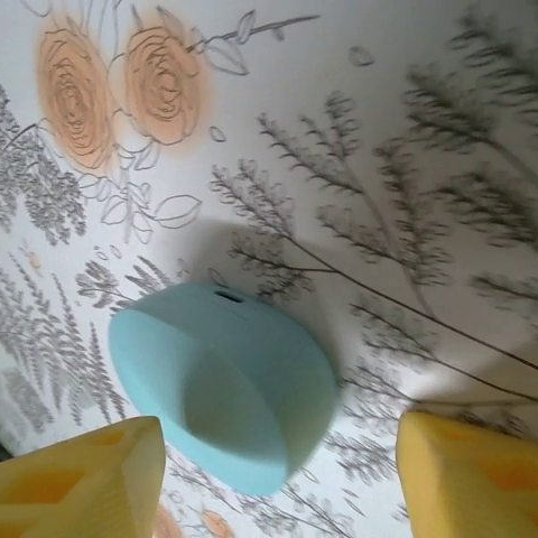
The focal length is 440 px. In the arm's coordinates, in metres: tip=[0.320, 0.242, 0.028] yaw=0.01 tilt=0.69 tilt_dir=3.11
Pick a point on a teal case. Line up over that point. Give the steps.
Teal case: at (222, 398)
Where the gripper would land: (281, 435)
Gap right in the picture ~ -0.009 m
Gap up in the picture ~ 0.011 m
Picture right, in the arm's axes = (cos(yaw), sin(yaw)) = (cos(0.01), sin(0.01)) = (1.000, 0.010)
Picture up, in the arm's axes = (-sin(yaw), cos(yaw)) = (-0.010, 1.000)
Move = gap right * picture right + gap up * picture up = -0.009 * (1.000, 0.010) + 0.011 * (-0.010, 1.000) = (-0.009, 0.011) m
New position = tip + move = (0.320, 0.242) + (-0.009, 0.011) = (0.311, 0.253) m
Length of the move = sqrt((-0.009)**2 + 0.011**2) = 0.014 m
Lined up before the move (within 0.02 m)? 0.014 < 0.02, so yes
